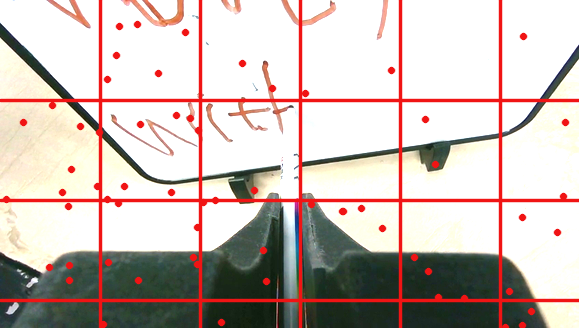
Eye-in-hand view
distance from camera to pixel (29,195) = 0.27 m
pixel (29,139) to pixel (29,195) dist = 0.05 m
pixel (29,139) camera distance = 0.27 m
